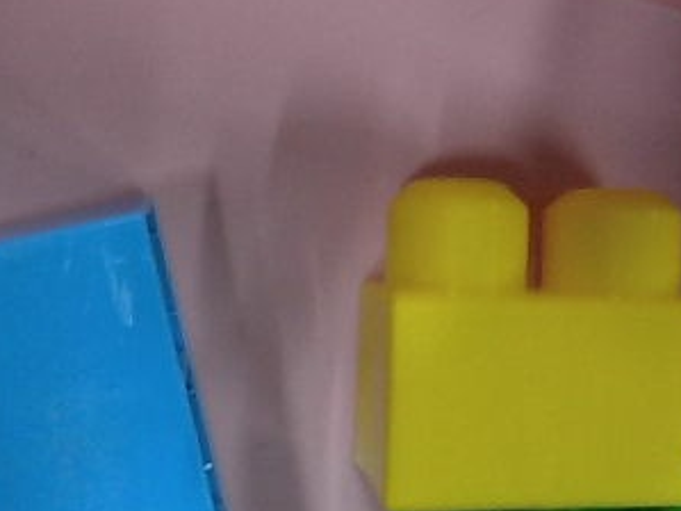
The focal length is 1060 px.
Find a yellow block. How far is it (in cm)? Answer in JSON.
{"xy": [561, 393], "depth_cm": 19.9}
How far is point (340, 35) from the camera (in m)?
0.22
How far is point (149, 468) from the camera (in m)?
0.19
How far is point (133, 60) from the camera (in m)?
0.21
